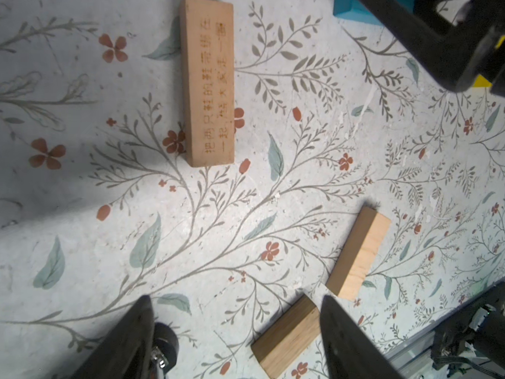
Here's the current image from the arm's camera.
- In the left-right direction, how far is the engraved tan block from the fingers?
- 0.5 inches left
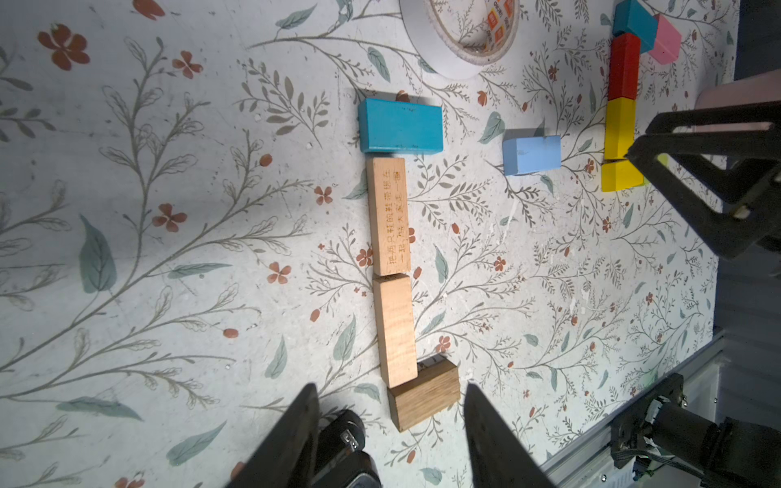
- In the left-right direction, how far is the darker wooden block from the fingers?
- 1.0 inches right
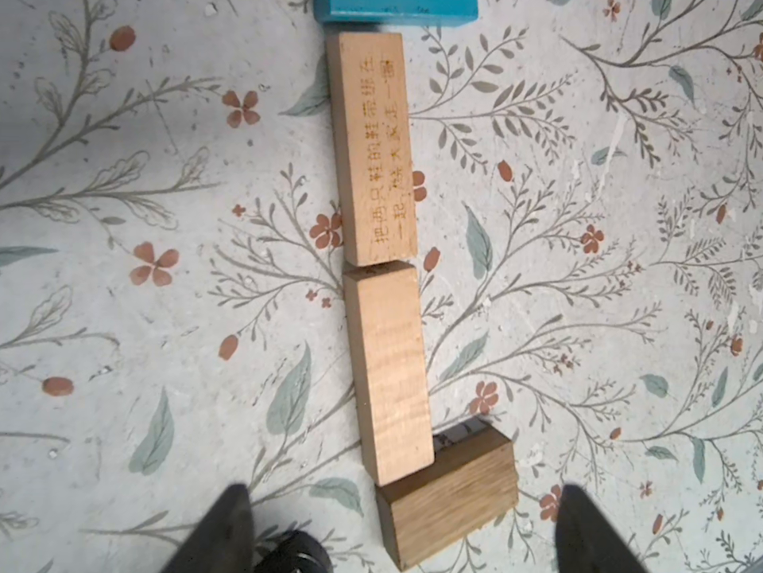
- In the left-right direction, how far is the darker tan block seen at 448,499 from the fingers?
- 0.7 inches right
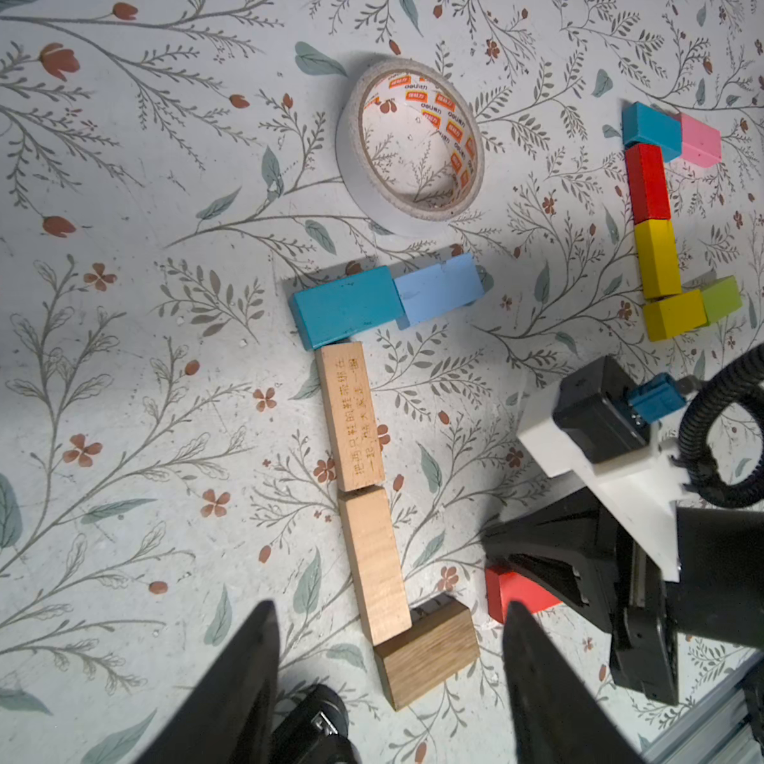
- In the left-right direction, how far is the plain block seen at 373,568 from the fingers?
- 0.3 inches left
